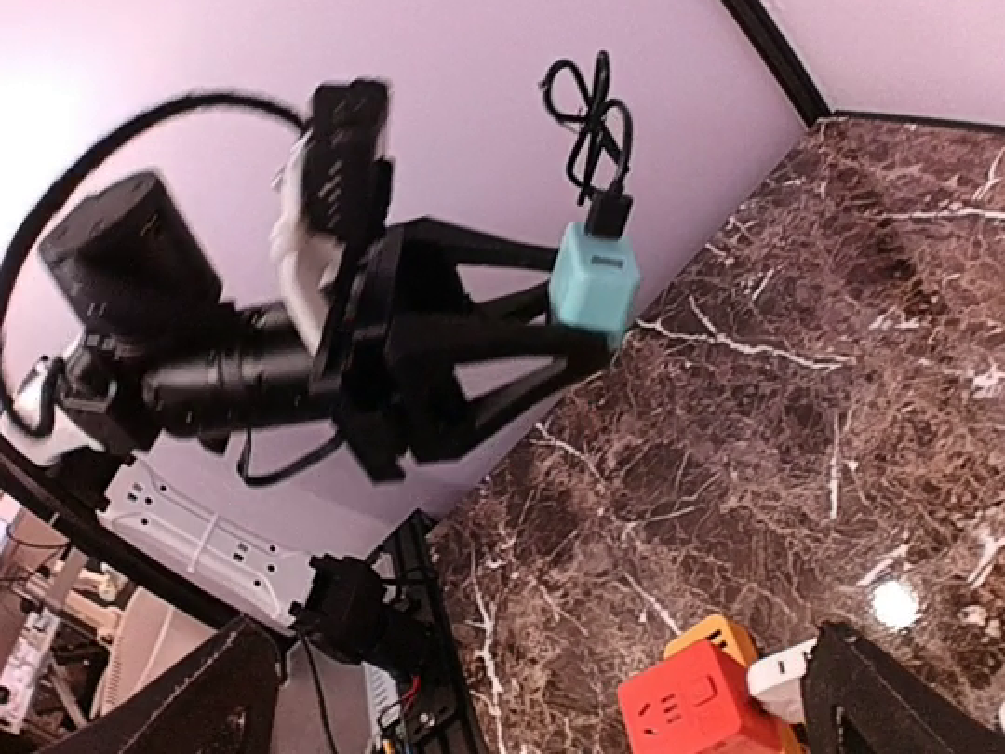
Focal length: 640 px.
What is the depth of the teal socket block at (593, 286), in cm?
24.0
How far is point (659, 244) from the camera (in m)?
0.734
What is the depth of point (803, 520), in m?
0.401
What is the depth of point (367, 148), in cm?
18.4
